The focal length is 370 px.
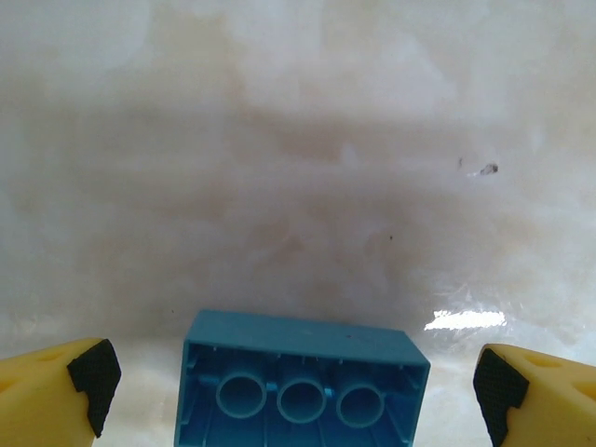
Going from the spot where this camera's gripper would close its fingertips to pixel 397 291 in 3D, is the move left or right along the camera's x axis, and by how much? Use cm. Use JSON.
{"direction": "right", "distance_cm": 3.3}

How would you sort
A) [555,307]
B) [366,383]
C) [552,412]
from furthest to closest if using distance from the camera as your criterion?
[555,307] → [366,383] → [552,412]

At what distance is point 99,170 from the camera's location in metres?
0.10

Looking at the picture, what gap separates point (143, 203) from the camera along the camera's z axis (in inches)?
4.19

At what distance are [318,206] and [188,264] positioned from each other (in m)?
0.04

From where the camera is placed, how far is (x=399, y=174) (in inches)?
4.33

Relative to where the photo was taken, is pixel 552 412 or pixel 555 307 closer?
pixel 552 412

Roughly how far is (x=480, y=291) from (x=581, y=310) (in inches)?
1.47

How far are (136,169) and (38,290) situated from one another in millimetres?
47

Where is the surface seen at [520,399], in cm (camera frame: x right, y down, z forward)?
(4.9, 3.7, 7.7)

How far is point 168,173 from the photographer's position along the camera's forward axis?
0.11 m

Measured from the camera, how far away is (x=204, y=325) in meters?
0.10

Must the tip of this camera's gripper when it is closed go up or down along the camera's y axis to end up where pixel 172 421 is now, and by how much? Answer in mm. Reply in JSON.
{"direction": "down", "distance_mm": 29}

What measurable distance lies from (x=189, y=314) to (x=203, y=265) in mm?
16

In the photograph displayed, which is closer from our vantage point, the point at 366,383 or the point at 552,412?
the point at 552,412

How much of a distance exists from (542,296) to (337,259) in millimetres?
70

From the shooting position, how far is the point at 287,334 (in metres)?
0.10

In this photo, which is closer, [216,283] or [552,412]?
[552,412]

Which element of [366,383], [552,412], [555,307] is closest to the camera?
[552,412]

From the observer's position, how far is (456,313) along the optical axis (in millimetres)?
119

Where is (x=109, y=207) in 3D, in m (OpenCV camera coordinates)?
(-0.053, -0.006, 0.106)

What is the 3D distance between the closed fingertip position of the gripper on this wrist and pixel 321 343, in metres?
0.009

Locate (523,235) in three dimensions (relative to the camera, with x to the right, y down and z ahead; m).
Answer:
(0.074, 0.003, 0.116)

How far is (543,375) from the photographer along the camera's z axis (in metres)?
0.07

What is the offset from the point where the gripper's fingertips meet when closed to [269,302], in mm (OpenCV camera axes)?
(-8, -11, 20)

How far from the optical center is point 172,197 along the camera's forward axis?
107 millimetres

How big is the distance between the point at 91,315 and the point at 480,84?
0.14 metres
